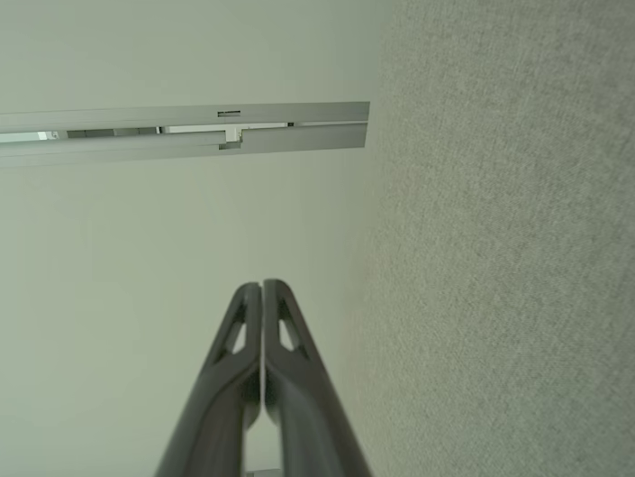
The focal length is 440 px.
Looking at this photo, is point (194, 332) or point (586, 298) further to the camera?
point (194, 332)

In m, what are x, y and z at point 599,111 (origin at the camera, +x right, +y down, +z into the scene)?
(0.093, -0.042, 0.164)

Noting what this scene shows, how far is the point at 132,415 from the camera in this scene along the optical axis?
39.64 inches

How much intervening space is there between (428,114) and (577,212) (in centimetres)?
12.8

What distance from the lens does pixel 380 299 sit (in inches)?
14.68

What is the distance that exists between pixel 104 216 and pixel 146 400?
19.48 inches

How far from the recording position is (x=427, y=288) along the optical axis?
0.937 feet

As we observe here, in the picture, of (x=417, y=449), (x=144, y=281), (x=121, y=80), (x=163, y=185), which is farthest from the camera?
(x=144, y=281)

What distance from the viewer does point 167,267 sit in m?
0.809

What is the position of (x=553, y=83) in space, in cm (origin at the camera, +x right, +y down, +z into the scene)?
(8.7, -5.8, 18.3)

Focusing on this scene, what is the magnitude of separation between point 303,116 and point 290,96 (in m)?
0.038

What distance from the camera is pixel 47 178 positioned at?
26.56 inches

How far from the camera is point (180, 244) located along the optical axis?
0.789 meters

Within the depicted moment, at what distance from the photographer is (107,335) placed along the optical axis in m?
0.868

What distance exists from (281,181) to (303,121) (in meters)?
0.106

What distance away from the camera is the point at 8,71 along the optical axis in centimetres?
58.8

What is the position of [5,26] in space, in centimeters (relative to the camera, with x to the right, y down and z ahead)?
(-42.6, -29.4, 55.9)

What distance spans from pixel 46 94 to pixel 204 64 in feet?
0.792

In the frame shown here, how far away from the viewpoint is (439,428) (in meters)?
0.281

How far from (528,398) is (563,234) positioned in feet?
0.238

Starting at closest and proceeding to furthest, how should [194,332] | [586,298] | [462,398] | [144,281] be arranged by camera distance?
[586,298], [462,398], [144,281], [194,332]

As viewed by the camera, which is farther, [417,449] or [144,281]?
[144,281]

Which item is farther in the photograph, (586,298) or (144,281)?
(144,281)
